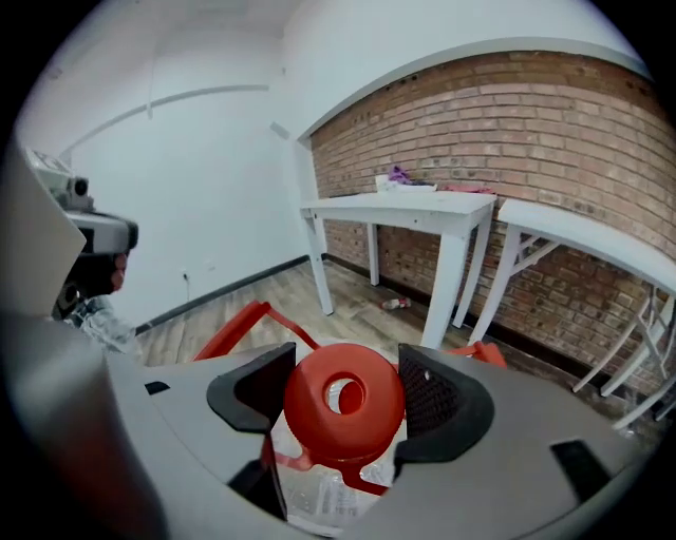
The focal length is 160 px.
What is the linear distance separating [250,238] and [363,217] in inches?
59.14

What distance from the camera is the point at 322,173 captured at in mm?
1466

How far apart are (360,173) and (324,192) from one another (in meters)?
0.565

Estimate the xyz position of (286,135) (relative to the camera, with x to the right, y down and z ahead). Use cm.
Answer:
(-61.7, -141.5, 136.4)

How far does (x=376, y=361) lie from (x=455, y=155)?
922mm

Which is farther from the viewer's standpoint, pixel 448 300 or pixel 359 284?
pixel 359 284

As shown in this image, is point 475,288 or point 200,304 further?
point 200,304

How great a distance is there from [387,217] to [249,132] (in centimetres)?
177.7

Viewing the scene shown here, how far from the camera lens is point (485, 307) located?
60.9cm

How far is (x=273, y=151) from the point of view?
1365mm

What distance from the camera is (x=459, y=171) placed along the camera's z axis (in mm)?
595

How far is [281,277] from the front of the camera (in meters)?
1.697

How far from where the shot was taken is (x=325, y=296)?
41.18 inches

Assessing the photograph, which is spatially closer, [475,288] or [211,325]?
[475,288]

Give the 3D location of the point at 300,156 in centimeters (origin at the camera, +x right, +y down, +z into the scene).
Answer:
(-45.6, -115.5, 143.2)

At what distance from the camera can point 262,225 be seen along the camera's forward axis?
5.107 ft

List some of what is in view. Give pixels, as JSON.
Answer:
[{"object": "red cap", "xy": [316, 422]}, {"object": "red handle", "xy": [238, 323]}]

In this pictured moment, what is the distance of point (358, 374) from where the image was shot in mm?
80
